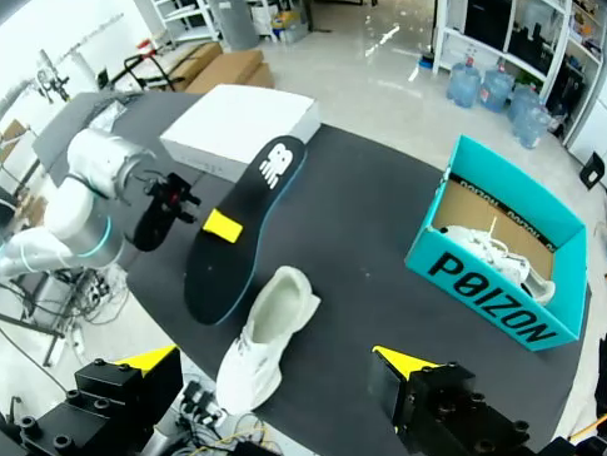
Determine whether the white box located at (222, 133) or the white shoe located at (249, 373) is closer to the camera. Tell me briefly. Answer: That would be the white shoe.
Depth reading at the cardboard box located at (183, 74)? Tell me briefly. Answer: About 1899 millimeters from the camera.
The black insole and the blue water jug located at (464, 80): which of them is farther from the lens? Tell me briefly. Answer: Looks like the blue water jug.
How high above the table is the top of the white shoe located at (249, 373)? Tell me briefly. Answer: It reaches 158 millimeters.
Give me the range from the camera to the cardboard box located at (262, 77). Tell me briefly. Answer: I'd estimate 1912 millimeters.
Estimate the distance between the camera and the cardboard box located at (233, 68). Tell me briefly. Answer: Approximately 1738 millimeters.
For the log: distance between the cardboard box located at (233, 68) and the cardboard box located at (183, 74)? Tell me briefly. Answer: That's roughly 548 millimeters.
